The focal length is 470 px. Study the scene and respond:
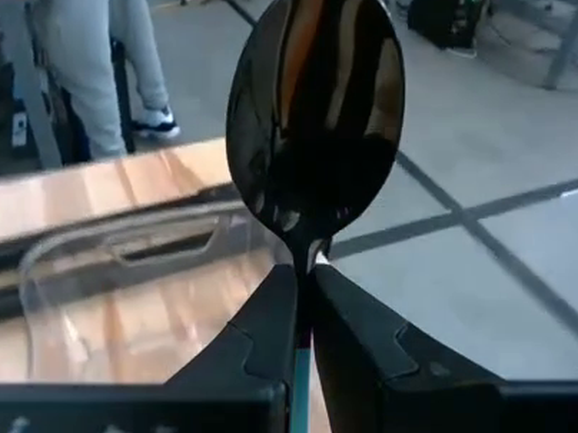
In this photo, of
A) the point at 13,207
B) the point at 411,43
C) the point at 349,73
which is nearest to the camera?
the point at 349,73

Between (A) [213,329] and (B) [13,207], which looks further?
(B) [13,207]

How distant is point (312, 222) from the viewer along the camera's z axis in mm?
105

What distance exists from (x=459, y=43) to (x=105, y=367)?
3274 mm

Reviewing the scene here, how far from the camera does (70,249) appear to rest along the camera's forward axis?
1.226 ft

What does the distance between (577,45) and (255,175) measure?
3.177m

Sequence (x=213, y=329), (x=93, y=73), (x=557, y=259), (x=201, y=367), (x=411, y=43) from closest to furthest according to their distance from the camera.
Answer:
1. (x=201, y=367)
2. (x=213, y=329)
3. (x=93, y=73)
4. (x=557, y=259)
5. (x=411, y=43)

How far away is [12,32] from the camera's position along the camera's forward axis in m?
1.100

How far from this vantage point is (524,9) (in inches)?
121.58

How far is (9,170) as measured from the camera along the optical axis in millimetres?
1762

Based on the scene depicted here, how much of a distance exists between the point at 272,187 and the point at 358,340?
0.043 m

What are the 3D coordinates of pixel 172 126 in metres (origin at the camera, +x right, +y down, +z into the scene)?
(-0.518, -0.399, 2.030)

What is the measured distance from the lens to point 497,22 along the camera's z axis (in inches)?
131.37

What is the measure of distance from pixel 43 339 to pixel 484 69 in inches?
120.87

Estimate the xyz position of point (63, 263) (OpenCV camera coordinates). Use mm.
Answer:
(-183, 38, 368)

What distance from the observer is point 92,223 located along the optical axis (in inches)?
16.40

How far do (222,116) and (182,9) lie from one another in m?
1.620

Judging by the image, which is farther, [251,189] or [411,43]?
[411,43]

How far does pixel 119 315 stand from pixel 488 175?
1979 millimetres

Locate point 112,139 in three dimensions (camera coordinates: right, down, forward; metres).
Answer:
(-0.636, -0.278, 1.636)

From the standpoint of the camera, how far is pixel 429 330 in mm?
1416

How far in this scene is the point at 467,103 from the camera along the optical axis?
99.88 inches

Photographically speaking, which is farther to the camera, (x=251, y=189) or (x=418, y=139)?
(x=418, y=139)
